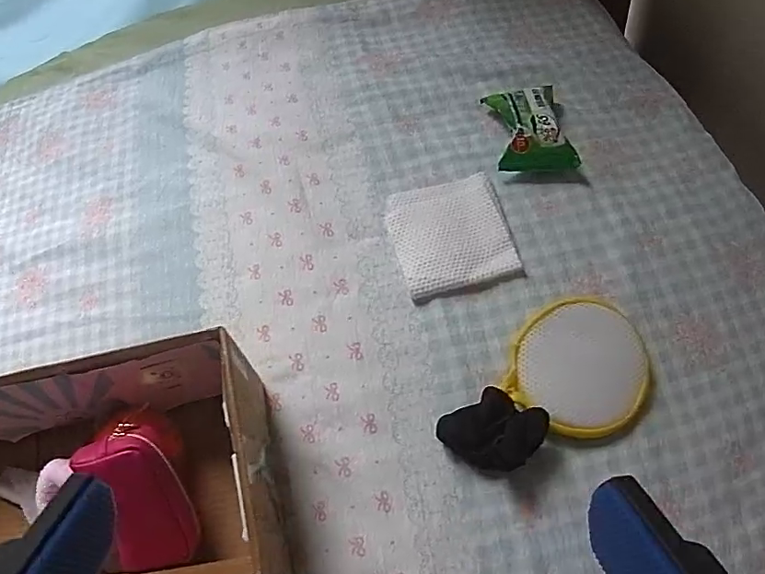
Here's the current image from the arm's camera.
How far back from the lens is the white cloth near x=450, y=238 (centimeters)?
47.6 cm
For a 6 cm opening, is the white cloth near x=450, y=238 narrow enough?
No
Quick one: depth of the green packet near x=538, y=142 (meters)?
0.472 m
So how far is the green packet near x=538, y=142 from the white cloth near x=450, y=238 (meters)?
0.123 m
